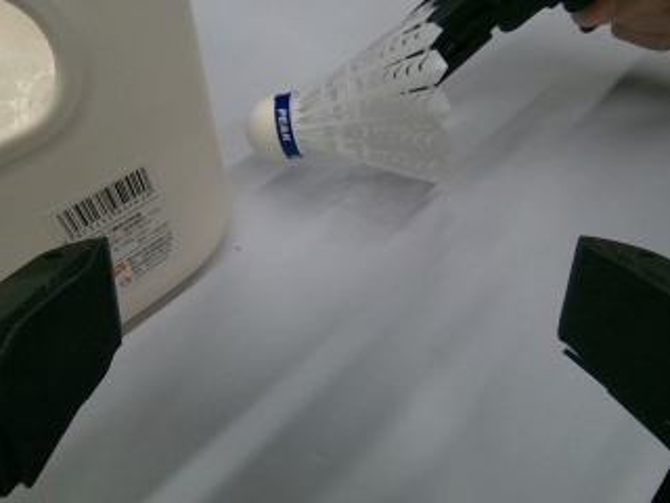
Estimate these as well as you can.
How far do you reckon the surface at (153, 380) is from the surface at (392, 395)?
The Euclidean distance from the surface at (153, 380) to the surface at (392, 395) measures 7.6cm.
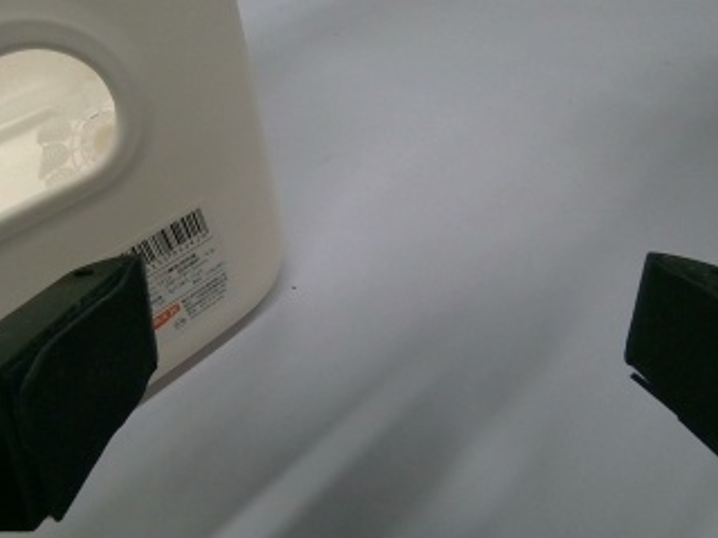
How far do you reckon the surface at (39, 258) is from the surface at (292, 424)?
The Euclidean distance from the surface at (39, 258) to the surface at (292, 424) measures 8.5cm.
